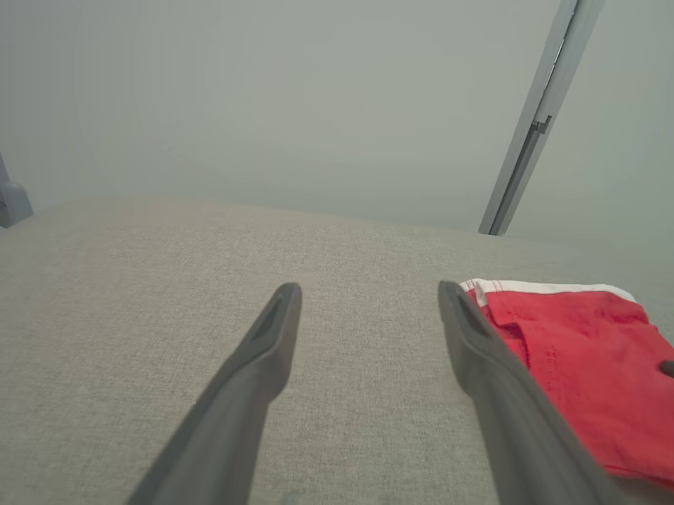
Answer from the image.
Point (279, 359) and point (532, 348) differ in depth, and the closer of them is point (279, 359).
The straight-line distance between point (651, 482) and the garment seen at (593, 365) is 7.0 centimeters.
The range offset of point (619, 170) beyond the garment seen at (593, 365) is 49.0 centimeters.
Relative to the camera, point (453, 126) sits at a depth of 64.5 centimeters.
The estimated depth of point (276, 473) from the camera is 16.5 centimeters.
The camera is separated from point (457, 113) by 63.4 centimeters.
